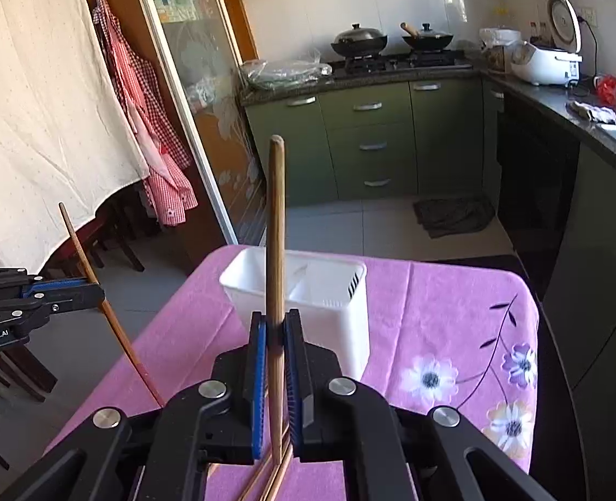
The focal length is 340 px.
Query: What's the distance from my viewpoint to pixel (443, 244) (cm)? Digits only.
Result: 163
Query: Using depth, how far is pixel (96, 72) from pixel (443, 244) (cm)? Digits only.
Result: 176
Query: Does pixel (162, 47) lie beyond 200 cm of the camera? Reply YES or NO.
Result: NO.
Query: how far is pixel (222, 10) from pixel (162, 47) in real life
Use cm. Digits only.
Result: 81
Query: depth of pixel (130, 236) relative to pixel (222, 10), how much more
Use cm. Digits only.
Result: 78
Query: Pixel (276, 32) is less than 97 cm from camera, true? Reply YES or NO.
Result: NO.
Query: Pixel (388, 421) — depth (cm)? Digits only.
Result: 7
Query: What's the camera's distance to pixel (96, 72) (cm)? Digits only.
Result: 97
